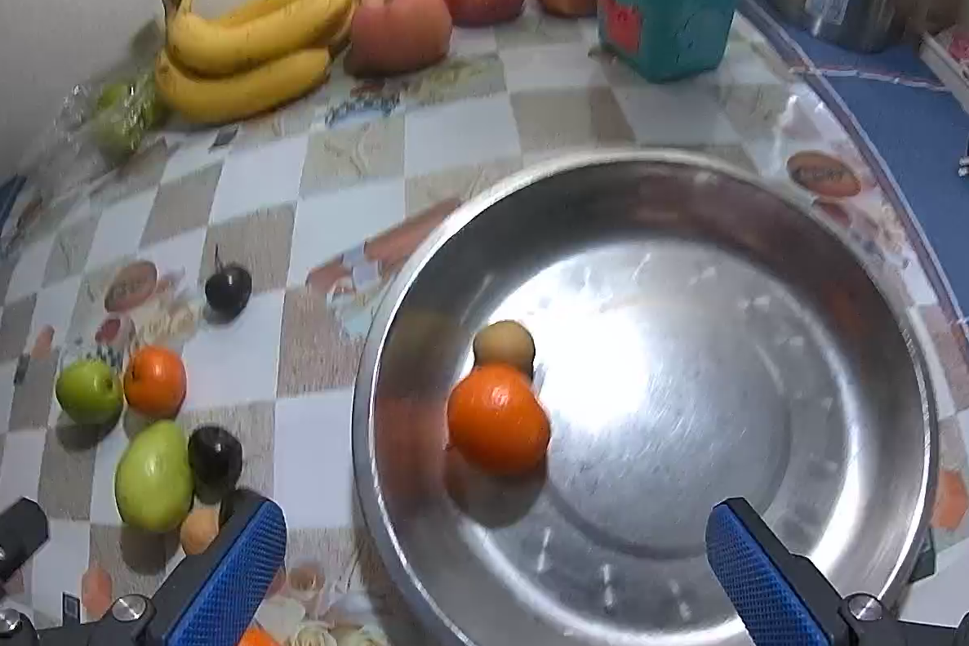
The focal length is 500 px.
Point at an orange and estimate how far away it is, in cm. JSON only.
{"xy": [496, 421], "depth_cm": 16.7}
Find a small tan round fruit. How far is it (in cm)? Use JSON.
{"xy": [501, 344], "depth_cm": 19.4}
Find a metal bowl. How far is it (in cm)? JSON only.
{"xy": [719, 347], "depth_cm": 20.5}
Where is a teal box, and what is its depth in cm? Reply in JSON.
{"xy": [668, 27], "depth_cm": 24.2}
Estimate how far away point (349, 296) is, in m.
0.24
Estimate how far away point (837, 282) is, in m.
0.19
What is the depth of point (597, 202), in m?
0.22
